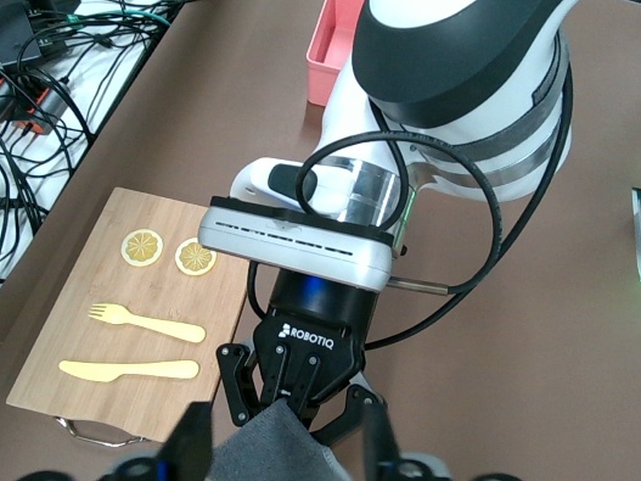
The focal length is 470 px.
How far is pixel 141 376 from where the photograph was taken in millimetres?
613

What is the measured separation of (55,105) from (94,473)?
59.8 centimetres

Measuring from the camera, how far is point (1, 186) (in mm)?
736

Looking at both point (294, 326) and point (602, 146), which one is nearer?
point (294, 326)

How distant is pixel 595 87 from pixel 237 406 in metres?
1.06

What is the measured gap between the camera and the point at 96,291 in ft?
2.18

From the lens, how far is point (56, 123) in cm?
80.0

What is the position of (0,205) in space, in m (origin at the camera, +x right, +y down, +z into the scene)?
(-0.492, -0.054, 0.716)

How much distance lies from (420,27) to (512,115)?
0.07 m

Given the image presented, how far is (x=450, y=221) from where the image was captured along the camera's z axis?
0.81 metres

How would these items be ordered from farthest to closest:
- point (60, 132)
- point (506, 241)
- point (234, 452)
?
1. point (60, 132)
2. point (506, 241)
3. point (234, 452)

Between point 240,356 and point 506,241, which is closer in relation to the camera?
point 240,356

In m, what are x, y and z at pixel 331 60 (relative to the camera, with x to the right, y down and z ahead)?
(0.022, -0.365, 0.959)

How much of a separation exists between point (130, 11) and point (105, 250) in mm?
557

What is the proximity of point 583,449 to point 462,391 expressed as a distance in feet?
0.59

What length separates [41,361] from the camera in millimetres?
611

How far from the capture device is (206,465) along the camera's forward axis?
0.15 m

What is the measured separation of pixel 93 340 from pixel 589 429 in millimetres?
701

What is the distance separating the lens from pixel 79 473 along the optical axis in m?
0.56

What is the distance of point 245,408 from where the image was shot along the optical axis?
32.1 centimetres

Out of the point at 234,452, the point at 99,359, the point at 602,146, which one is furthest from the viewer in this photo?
the point at 602,146

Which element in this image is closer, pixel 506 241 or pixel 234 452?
pixel 234 452

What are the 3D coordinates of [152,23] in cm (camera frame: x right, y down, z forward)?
(-34.6, -44.6, 96.9)
